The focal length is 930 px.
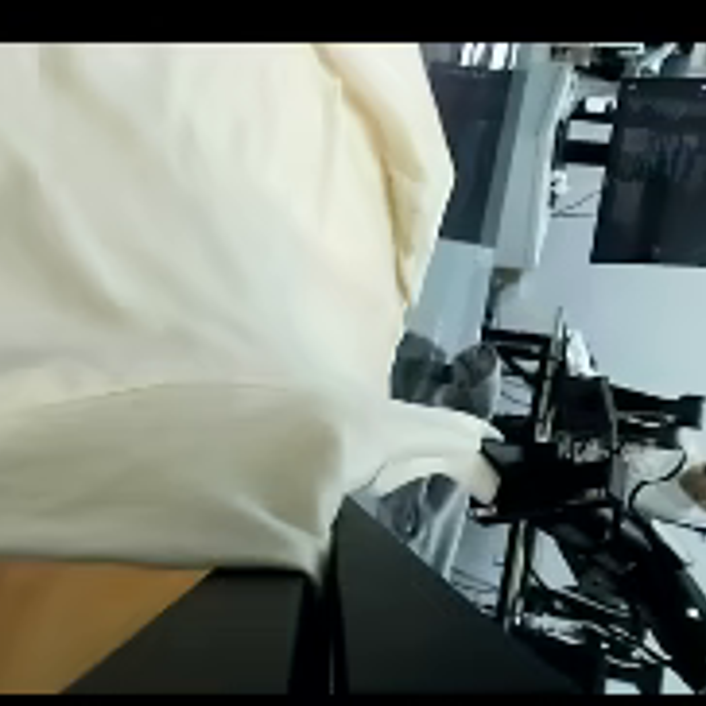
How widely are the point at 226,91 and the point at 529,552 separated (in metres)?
2.477

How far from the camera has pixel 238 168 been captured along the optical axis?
40.1cm

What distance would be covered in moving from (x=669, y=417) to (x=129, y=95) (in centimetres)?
236.8

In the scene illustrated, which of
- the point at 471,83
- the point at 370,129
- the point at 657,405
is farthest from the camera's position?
the point at 657,405

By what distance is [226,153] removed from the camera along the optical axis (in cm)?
38.8

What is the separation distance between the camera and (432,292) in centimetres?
88.2

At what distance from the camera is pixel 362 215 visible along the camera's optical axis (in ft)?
1.901

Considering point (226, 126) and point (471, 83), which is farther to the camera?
point (471, 83)

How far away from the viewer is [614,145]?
2.803 m

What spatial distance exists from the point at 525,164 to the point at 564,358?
0.586 metres

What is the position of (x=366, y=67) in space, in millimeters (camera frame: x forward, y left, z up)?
(527, -7, 160)

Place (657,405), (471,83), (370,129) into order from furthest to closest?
(657,405), (471,83), (370,129)

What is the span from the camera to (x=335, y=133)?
515 mm

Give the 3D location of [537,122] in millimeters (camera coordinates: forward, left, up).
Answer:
(2679, -521, 654)

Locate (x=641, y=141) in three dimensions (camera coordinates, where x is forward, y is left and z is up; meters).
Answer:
(2.781, -0.845, 0.619)

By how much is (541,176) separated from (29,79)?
8.141 feet

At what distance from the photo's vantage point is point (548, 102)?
276.6cm

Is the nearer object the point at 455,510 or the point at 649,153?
the point at 455,510

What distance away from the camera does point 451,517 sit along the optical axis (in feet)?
3.200

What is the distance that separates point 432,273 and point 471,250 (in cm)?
17.9

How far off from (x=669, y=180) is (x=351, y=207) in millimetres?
2508

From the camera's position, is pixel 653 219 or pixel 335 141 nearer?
pixel 335 141

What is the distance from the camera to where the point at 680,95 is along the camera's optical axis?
2.678 m
